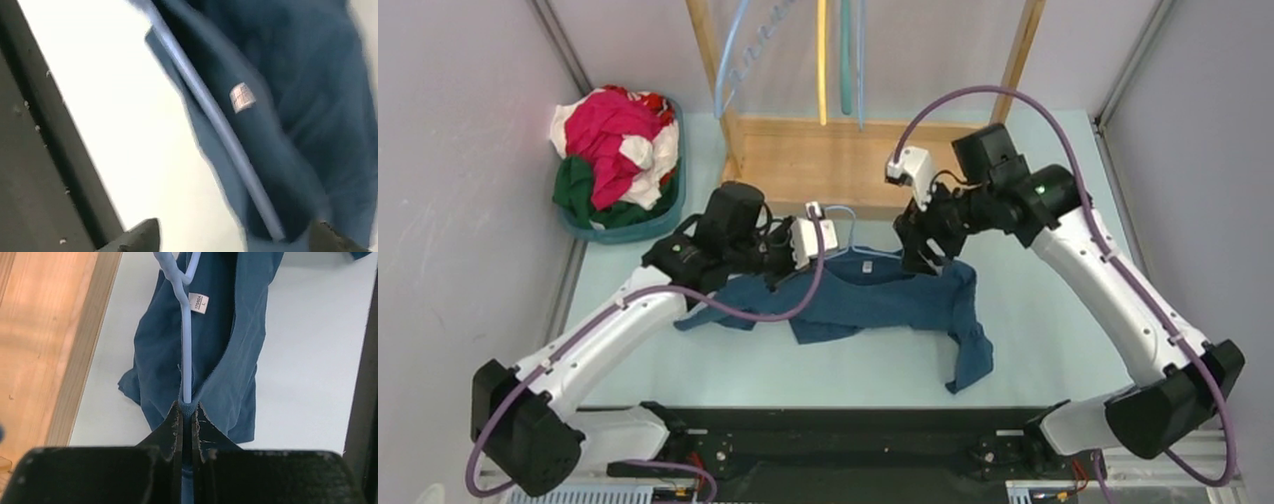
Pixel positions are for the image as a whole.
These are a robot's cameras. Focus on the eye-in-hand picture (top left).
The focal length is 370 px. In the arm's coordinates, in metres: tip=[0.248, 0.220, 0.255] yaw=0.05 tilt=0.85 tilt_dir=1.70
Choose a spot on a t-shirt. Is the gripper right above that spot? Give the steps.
T-shirt: pixel (309, 113)
Going straight down, the gripper lands at: (259, 187)
Offset right in the image ≈ 0.047 m
Offset up in the image ≈ 0.068 m
Image right, in the arm's axes = (cos(yaw), sin(yaw)) = (cos(0.05), sin(0.05)) = (0.999, 0.050)
Image up, in the arm's axes = (-sin(yaw), cos(yaw)) = (-0.050, 0.999)
Move = offset right × image right + offset up × image up = 0.047 × (0.999, 0.050) + 0.068 × (-0.050, 0.999) = (0.044, 0.070) m
Goal = tip + move = (0.248, 0.220) + (0.044, 0.070) = (0.292, 0.290) m
Distance to move = √(0.044² + 0.070²) = 0.083 m
Lined up (within 0.02 m)? 0.083 ≥ 0.02, so no
